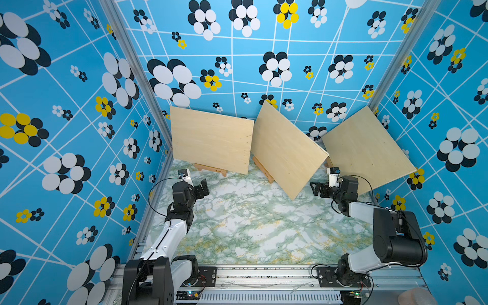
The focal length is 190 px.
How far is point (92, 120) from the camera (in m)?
0.650
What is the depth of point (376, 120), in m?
0.951
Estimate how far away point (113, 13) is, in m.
0.707
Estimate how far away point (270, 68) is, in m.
0.908
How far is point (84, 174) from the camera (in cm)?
62.4
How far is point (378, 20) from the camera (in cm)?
75.6
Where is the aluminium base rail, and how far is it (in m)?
(217, 284), 0.737 m
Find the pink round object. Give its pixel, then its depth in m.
(414, 297), 0.696 m
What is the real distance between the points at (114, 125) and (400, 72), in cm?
126.8
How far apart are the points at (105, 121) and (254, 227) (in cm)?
75.4
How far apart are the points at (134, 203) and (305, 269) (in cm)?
83.0
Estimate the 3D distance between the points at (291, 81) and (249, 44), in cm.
27.5
